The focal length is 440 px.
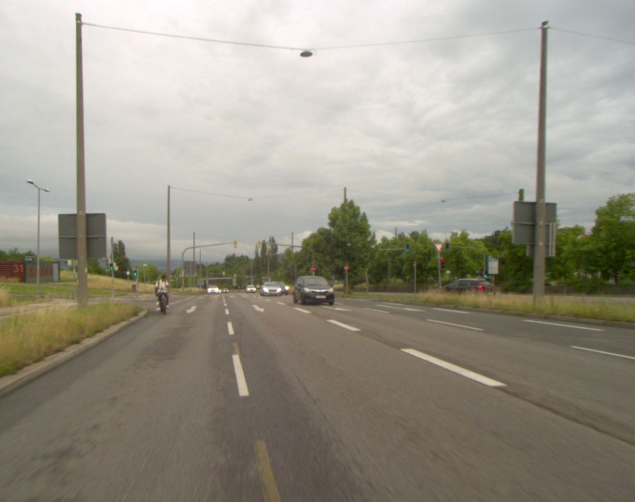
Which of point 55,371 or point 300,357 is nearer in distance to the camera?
point 55,371

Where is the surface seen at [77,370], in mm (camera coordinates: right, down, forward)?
(-4481, 2223, 7563)

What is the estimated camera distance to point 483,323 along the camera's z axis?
15679 mm

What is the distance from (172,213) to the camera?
1831 inches

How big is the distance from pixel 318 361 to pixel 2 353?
5633 millimetres

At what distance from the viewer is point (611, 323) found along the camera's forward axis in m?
15.1

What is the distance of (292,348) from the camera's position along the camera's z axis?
32.6 feet

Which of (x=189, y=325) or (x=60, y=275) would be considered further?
(x=60, y=275)

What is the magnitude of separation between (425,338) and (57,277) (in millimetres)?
60906

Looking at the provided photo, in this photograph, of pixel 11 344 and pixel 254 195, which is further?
pixel 254 195

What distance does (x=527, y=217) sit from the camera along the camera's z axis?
67.5 ft

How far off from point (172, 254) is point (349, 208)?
63.3 ft

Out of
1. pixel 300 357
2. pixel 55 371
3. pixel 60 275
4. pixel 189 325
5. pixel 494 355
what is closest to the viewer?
pixel 55 371

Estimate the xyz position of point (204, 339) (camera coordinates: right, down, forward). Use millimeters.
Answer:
(-2996, 2311, 11181)

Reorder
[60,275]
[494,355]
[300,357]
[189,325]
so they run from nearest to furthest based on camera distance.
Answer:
1. [300,357]
2. [494,355]
3. [189,325]
4. [60,275]

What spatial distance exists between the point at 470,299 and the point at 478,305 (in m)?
1.38

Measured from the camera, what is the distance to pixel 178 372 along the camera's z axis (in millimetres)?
7422

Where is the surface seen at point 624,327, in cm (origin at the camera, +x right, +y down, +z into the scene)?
(881, 232, 1460)

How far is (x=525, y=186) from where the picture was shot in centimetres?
5492

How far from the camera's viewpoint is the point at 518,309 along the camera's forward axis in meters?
19.2

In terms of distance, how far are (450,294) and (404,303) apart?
2.47 metres

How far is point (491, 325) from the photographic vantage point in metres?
15.4

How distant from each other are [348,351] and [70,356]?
5775 millimetres
